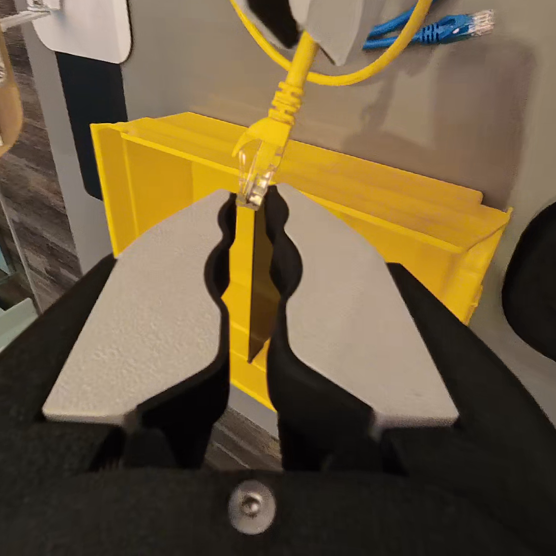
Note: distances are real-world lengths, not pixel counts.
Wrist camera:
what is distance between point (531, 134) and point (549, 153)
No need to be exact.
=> 16 millimetres
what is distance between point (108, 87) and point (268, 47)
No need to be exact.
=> 221 millimetres
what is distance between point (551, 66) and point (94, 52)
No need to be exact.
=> 405 millimetres
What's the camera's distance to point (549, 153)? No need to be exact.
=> 245 millimetres
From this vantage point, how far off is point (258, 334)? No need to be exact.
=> 389 millimetres
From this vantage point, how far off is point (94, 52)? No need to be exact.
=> 394 millimetres
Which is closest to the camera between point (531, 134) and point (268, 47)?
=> point (531, 134)
